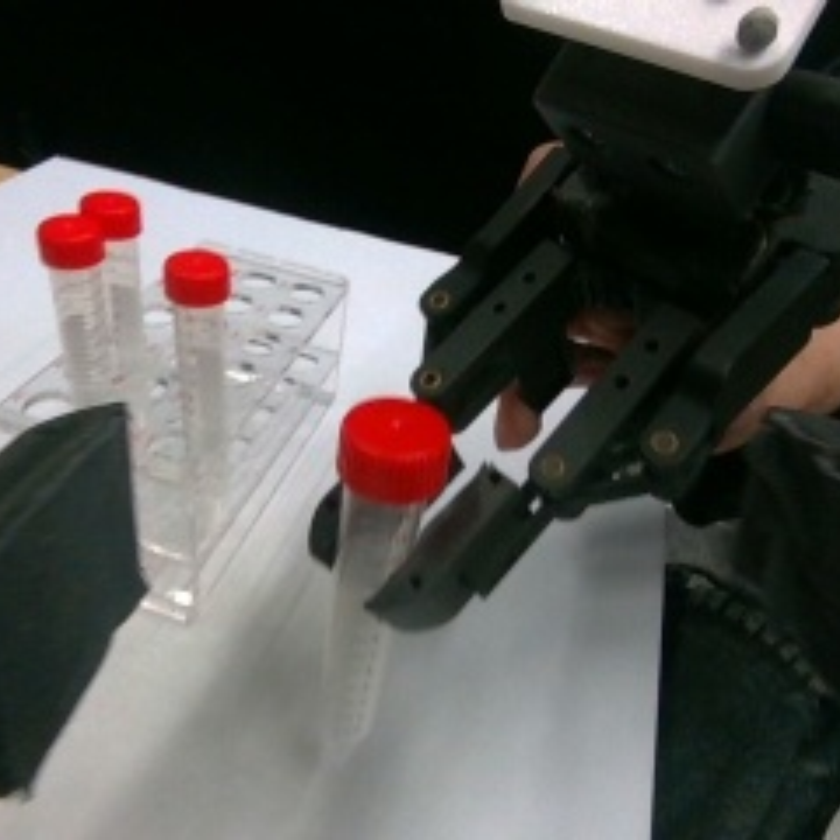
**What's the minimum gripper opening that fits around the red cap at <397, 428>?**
2.0 cm

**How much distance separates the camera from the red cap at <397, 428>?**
14.3 cm

